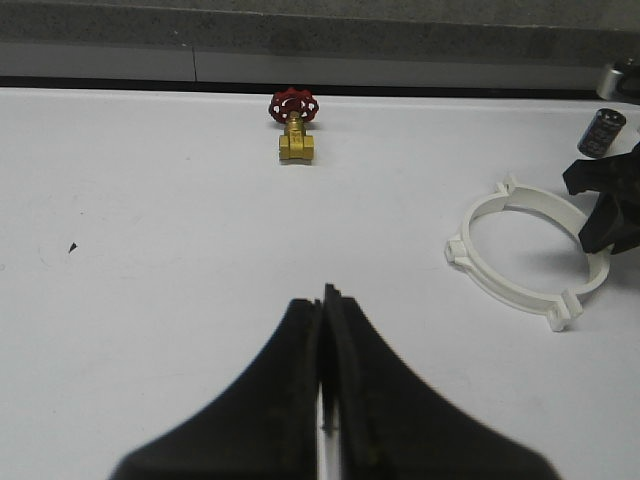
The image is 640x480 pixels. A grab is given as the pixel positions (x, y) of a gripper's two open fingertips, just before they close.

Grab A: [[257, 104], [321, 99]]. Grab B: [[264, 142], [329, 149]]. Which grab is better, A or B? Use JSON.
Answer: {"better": "B", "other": "misses"}

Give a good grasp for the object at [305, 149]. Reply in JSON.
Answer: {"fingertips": [[274, 129], [315, 130]]}

